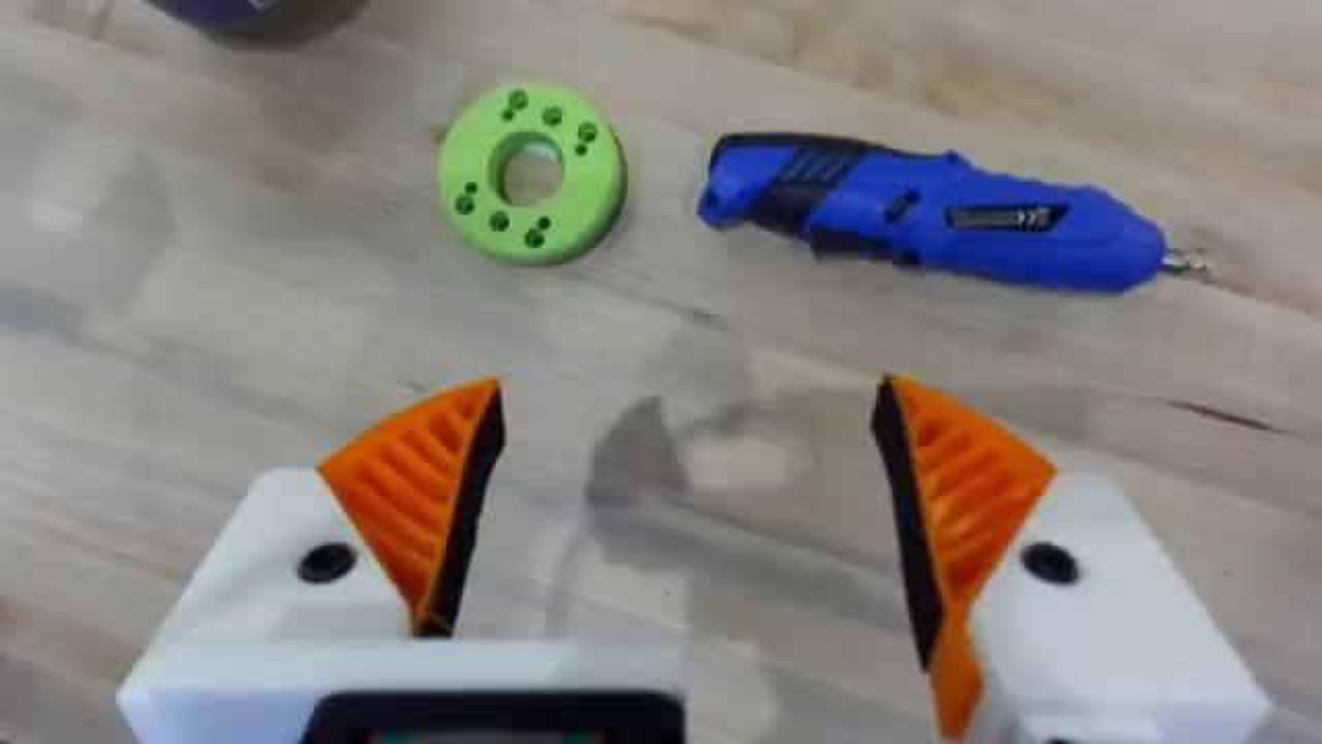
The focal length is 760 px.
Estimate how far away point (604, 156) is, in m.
0.36
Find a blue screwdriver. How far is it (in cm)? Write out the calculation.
Location: (916, 209)
Edge pixels: (709, 179), (1163, 243)
Span in the image = √((1163 - 709)² + (243 - 179)²) = 458 px
Real span ≈ 19.7 cm
Depth = focal length × real span / span in the image = 760 × 19.7 / 458 = 32.7 cm
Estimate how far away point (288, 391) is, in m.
0.39
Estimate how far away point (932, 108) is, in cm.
37.4
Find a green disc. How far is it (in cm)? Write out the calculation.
Location: (525, 114)
Edge pixels: (441, 173), (622, 173)
Span in the image = 622 - 441 = 181 px
Real span ≈ 8.9 cm
Depth = focal length × real span / span in the image = 760 × 8.9 / 181 = 37.4 cm
